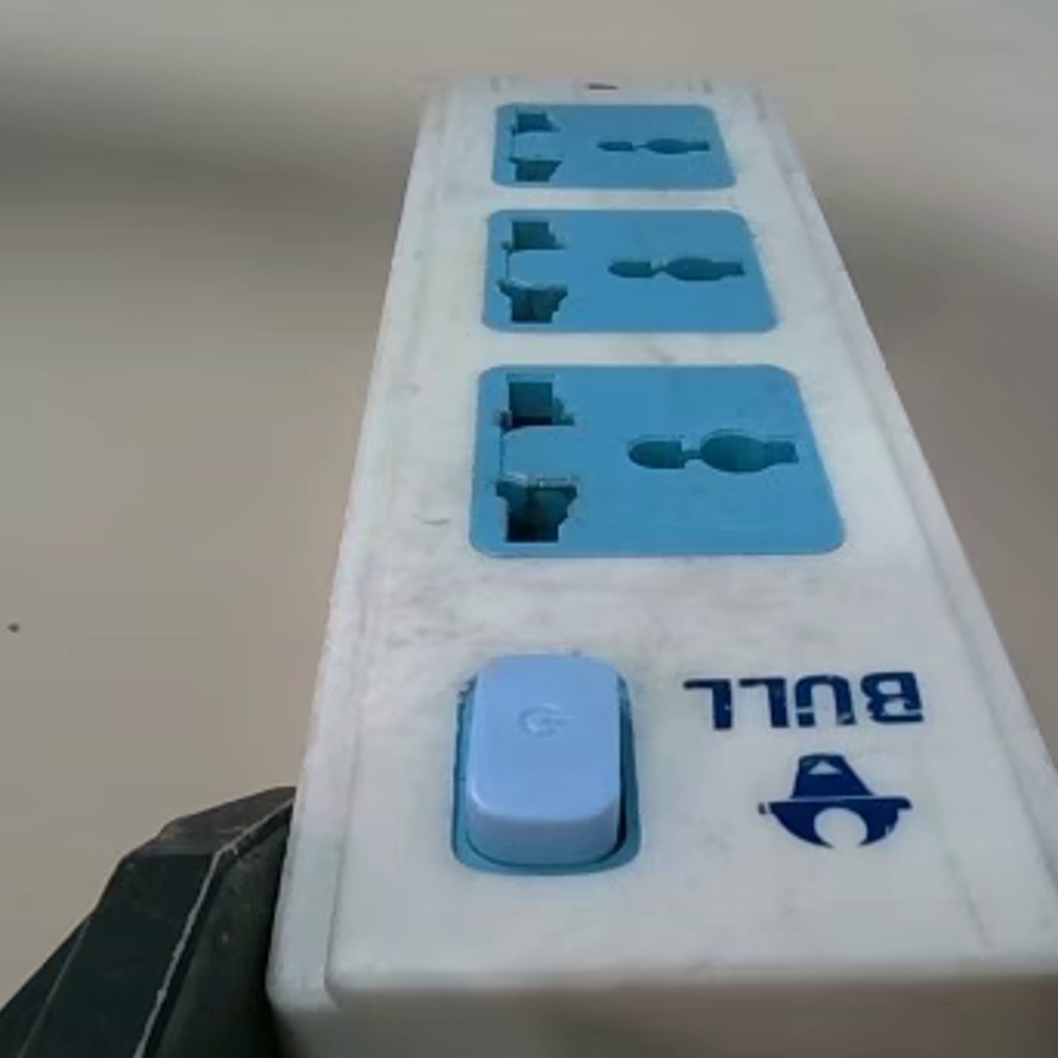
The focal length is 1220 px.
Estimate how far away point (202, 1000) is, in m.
0.065
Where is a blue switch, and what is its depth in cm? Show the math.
Position in the image: (535, 766)
Edges: (458, 763), (630, 763)
Apparent span = 630 - 458 = 172 px
Actual span ≈ 1.1 cm
Distance = focal length · actual span / apparent span = 1220 · 1.1 / 172 = 7.8 cm
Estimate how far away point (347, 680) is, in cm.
8.8
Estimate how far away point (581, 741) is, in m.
0.079
